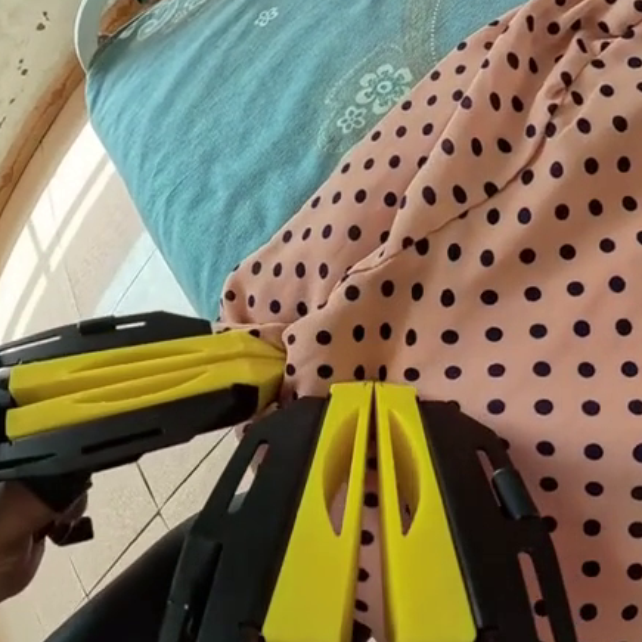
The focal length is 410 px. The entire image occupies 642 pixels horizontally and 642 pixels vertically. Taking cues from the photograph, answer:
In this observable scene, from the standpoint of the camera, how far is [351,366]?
175 mm

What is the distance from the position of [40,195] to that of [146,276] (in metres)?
1.336

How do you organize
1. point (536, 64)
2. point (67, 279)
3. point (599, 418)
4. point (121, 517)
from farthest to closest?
point (67, 279)
point (121, 517)
point (536, 64)
point (599, 418)

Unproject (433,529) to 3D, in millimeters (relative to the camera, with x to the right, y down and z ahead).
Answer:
(21, 39, 70)

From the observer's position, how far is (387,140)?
7.90 inches

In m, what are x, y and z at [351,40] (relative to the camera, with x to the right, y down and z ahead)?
(0.016, -0.202, 0.266)

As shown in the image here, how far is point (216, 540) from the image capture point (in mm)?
71

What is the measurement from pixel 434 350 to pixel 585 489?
0.083 meters

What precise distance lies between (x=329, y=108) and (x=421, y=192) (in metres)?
0.126

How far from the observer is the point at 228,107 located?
1.016 feet

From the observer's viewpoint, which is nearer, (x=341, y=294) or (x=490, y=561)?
(x=490, y=561)

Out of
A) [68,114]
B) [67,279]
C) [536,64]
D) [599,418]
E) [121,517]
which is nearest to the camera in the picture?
[599,418]

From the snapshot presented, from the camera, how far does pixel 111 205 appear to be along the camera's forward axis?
1534 millimetres

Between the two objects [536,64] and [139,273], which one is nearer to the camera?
[536,64]

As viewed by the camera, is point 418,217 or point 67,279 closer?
point 418,217

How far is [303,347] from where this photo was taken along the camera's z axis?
0.176 m

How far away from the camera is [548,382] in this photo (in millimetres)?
143

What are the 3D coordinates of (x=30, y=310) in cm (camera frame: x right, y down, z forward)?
(-141.2, -10.6, 178.0)

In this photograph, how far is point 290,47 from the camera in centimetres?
29.5

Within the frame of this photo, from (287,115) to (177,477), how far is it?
101.8 cm

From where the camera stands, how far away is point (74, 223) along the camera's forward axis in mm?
1683

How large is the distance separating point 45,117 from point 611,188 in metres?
2.819

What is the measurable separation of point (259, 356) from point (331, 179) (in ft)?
0.332
